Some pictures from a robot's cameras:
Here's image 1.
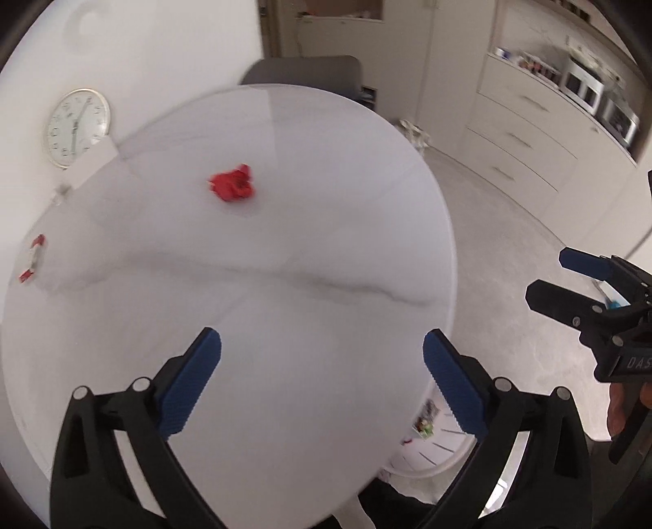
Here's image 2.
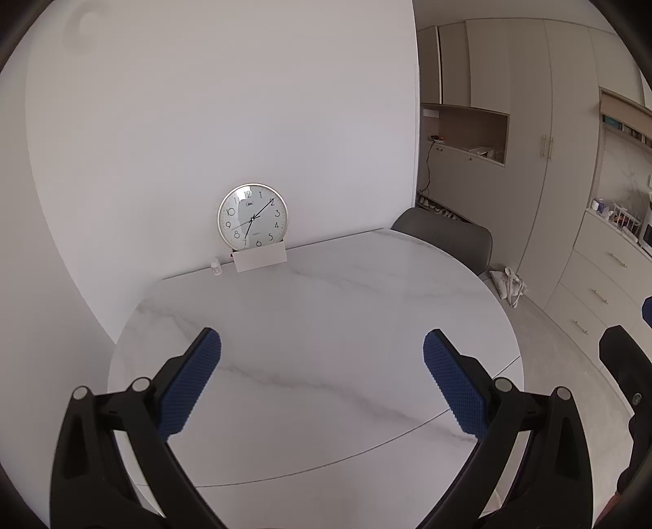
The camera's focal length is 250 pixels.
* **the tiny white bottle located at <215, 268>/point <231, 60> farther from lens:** tiny white bottle located at <215, 268>
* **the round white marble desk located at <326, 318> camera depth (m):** 0.698
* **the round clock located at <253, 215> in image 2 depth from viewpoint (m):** 0.874
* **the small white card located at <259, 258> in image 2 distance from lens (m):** 0.903
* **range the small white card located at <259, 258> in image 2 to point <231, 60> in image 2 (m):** 0.724
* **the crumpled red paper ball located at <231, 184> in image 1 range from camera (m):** 0.344
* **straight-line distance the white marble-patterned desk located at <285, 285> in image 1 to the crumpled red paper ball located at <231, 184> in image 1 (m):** 0.177
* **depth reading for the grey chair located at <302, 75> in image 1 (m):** 0.694
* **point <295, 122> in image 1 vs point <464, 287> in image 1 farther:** point <464, 287> in image 1
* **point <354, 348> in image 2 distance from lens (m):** 0.606
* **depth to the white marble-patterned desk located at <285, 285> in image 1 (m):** 0.297
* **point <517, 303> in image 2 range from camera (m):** 1.586
